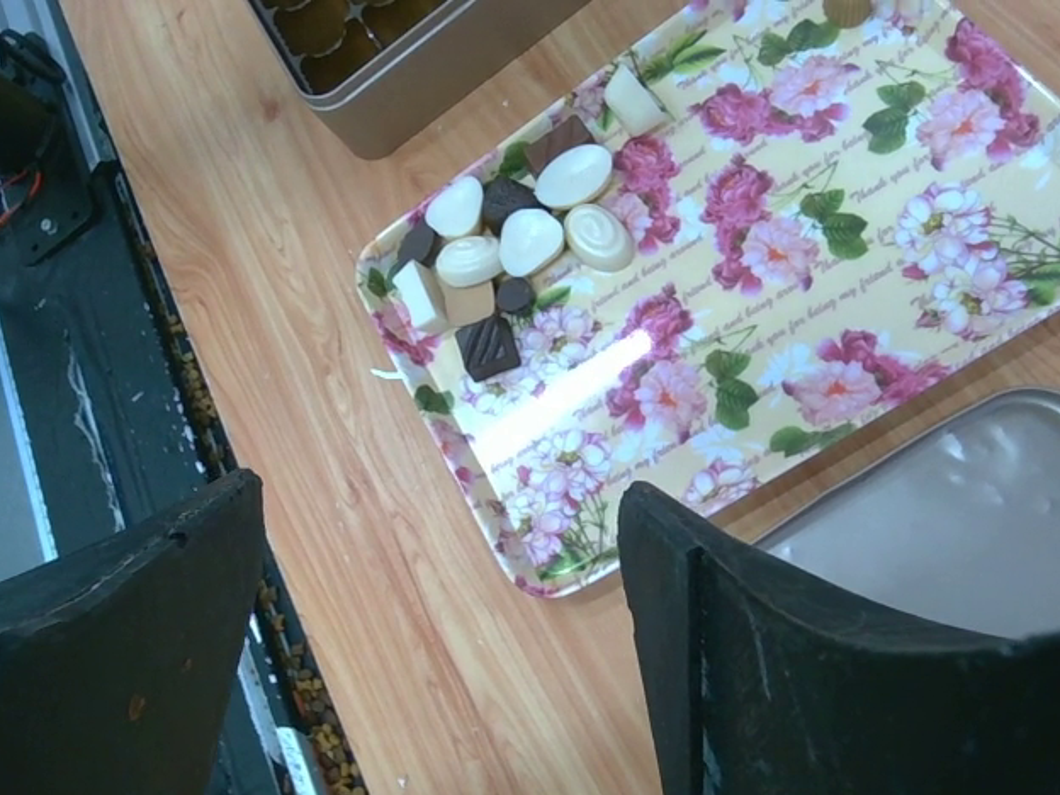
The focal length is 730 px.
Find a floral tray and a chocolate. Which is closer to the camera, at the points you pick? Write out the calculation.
Floral tray: at (873, 202), depth ≈ 31.8 cm
Chocolate: at (488, 338), depth ≈ 35.6 cm
Depths: 31.8 < 35.6
Closer to the camera: floral tray
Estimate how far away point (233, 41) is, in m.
0.495
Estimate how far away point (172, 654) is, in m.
0.103
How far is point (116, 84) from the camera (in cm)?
53.1
